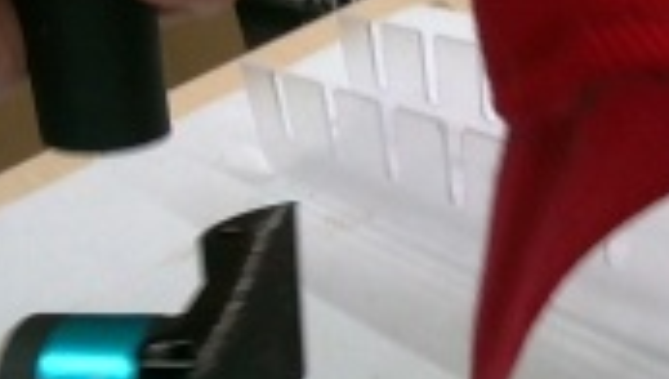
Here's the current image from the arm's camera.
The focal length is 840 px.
- Could you figure out which of point x=40, y=160 and point x=632, y=361 is farther away?
- Point x=40, y=160
- distance from camera to point x=187, y=63? A rough figure will do.
- 207 centimeters
- Along the viewing direction, how far away is point x=307, y=233? A rough figure will do.
- 41 centimeters
- Find the distance between point x=438, y=334 and the camera. A rough figure will do.
- 33 centimeters
- Work out how far point x=179, y=63 is from the camera's viewpoint. A rough figure will do.
- 205 centimeters
- What's the range from the camera to point x=303, y=59? A rough figure will do.
- 64 centimeters
- How much distance lies between point x=438, y=334 and point x=307, y=233, point to point? A rough figure will do.
- 10 centimeters
